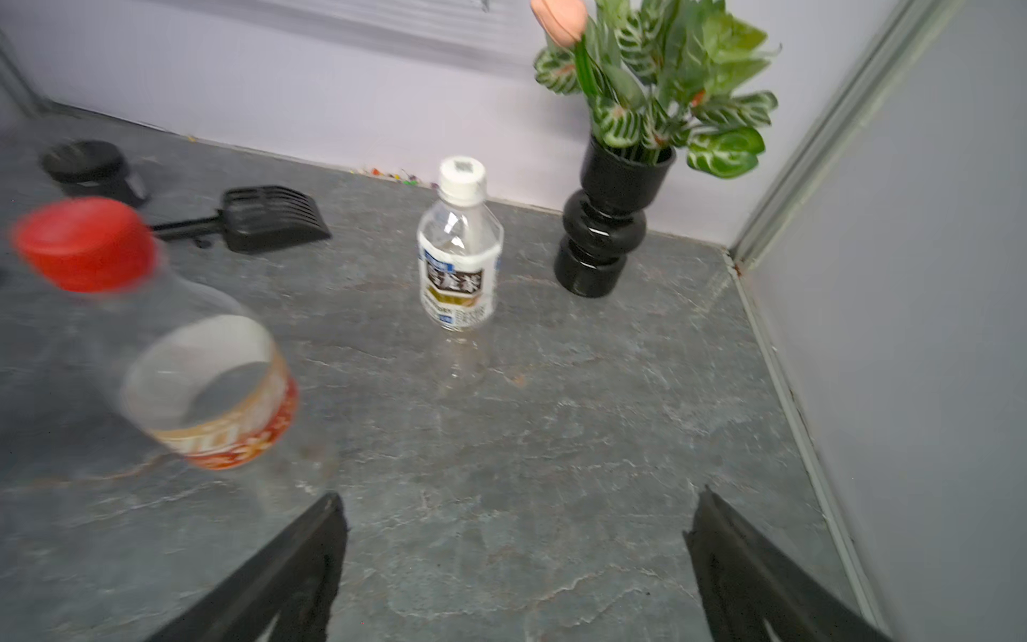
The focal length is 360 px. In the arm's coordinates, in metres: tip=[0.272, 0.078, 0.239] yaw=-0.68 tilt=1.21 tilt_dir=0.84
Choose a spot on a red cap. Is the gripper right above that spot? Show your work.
Red cap: pixel (91, 266)
Going straight down, the gripper lands at: (471, 611)
Offset right in the image ≈ -0.152 m
Offset up in the image ≈ 0.067 m
Image right, in the arm's axes = (cos(yaw), sin(yaw)) = (cos(-0.68), sin(-0.68)) = (0.778, -0.629)
Image up, in the arm's axes = (-sin(yaw), cos(yaw)) = (0.629, 0.778)
Move = offset right · image right + offset up · image up = -0.152 · (0.778, -0.629) + 0.067 · (0.629, 0.778) = (-0.076, 0.148) m
Goal = tip + move = (0.272, 0.078) + (-0.076, 0.148) = (0.196, 0.226) m
Distance to move = √((-0.076)² + 0.148²) = 0.166 m
Lined up (within 0.02 m)? 0.166 ≥ 0.02, so no
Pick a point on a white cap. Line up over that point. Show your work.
White cap: pixel (461, 172)
Going straight down, the gripper lands at: (471, 611)
Offset right in the image ≈ -0.036 m
Offset up in the image ≈ 0.188 m
Image right, in the arm's axes = (cos(yaw), sin(yaw)) = (cos(-0.68), sin(-0.68)) = (0.778, -0.629)
Image up, in the arm's axes = (-sin(yaw), cos(yaw)) = (0.629, 0.778)
Move = offset right · image right + offset up · image up = -0.036 · (0.778, -0.629) + 0.188 · (0.629, 0.778) = (0.090, 0.169) m
Goal = tip + move = (0.272, 0.078) + (0.090, 0.169) = (0.362, 0.247) m
Distance to move = √(0.090² + 0.169²) = 0.191 m
Already lined up (within 0.02 m)? 0.191 ≥ 0.02, so no
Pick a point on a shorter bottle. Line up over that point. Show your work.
Shorter bottle: pixel (458, 230)
Going straight down, the gripper lands at: (471, 611)
Offset right in the image ≈ -0.036 m
Offset up in the image ≈ 0.173 m
Image right, in the arm's axes = (cos(yaw), sin(yaw)) = (cos(-0.68), sin(-0.68)) = (0.778, -0.629)
Image up, in the arm's axes = (-sin(yaw), cos(yaw)) = (0.629, 0.778)
Move = offset right · image right + offset up · image up = -0.036 · (0.778, -0.629) + 0.173 · (0.629, 0.778) = (0.081, 0.157) m
Goal = tip + move = (0.272, 0.078) + (0.081, 0.157) = (0.353, 0.235) m
Distance to move = √(0.081² + 0.157²) = 0.177 m
Already lined up (within 0.02 m)? 0.177 ≥ 0.02, so no
